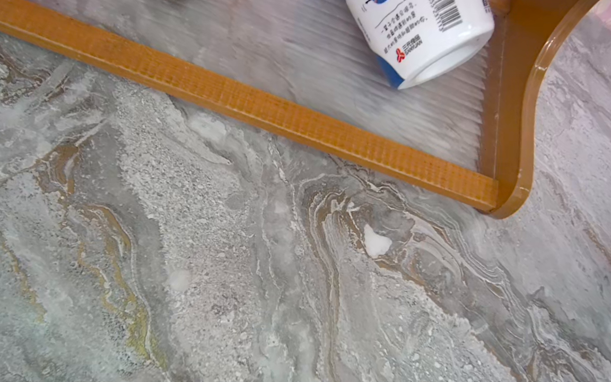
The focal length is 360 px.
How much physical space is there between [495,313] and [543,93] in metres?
0.196

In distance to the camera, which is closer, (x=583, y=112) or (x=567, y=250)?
(x=567, y=250)

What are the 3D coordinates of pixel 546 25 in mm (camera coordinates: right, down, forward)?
(163, -103, 267)

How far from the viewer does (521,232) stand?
0.905 feet

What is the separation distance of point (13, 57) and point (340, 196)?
213 mm

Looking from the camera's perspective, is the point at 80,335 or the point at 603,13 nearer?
the point at 80,335

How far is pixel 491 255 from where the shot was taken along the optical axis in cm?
26.1

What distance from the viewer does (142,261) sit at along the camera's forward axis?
191 millimetres

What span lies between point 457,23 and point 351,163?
0.095 metres

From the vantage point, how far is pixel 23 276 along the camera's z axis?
0.562 feet

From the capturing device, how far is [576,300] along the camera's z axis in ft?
0.883

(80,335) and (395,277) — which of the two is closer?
(80,335)

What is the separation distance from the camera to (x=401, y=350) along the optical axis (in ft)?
0.711

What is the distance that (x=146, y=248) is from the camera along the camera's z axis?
0.637 feet

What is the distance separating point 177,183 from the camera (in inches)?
8.35

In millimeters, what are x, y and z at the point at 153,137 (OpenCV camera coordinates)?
(-94, -30, 218)

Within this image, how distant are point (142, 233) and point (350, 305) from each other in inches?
5.11

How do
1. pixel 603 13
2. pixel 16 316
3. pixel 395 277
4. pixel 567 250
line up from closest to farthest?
1. pixel 16 316
2. pixel 395 277
3. pixel 567 250
4. pixel 603 13

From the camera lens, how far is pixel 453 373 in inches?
8.72

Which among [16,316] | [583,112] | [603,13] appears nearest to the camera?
[16,316]

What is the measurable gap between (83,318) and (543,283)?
0.997 feet

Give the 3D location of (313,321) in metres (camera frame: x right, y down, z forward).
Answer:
(0.004, 0.074, 0.207)

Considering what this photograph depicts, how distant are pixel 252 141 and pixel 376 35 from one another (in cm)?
10.1
